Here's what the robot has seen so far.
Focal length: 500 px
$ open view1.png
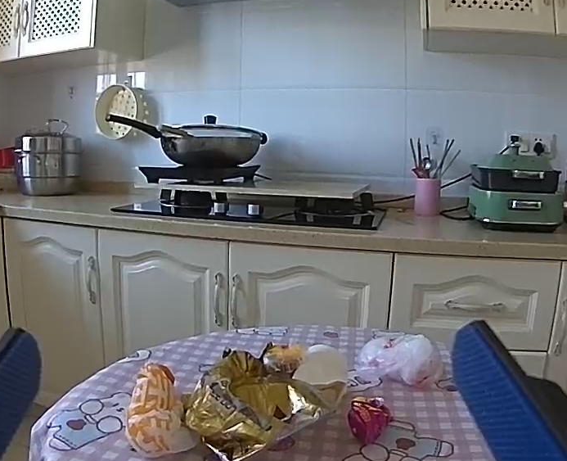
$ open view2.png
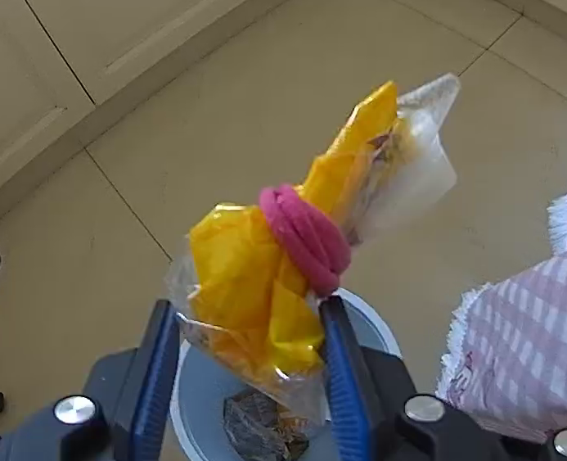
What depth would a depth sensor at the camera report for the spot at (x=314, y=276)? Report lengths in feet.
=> 0.4 ft
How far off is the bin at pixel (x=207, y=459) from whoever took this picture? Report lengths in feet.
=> 1.6 ft
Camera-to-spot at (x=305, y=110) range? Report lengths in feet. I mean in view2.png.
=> 3.3 ft
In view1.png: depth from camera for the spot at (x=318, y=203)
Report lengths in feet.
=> 4.9 ft
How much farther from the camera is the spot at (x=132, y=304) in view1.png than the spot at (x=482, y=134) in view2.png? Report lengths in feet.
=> 1.6 ft
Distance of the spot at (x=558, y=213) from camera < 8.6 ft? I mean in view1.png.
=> Yes
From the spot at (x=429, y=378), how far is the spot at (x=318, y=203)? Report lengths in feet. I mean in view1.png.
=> 3.1 ft
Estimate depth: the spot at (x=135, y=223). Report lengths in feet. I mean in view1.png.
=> 4.4 ft
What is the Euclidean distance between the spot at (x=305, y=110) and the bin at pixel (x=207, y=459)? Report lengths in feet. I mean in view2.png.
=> 2.4 ft
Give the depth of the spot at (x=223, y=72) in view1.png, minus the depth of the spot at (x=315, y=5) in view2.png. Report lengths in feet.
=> 2.2 ft
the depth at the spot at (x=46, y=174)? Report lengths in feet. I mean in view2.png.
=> 3.4 ft
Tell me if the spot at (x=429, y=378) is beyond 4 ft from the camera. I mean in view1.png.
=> No
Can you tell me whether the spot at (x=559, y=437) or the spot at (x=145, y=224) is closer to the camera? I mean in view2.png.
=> The spot at (x=559, y=437)
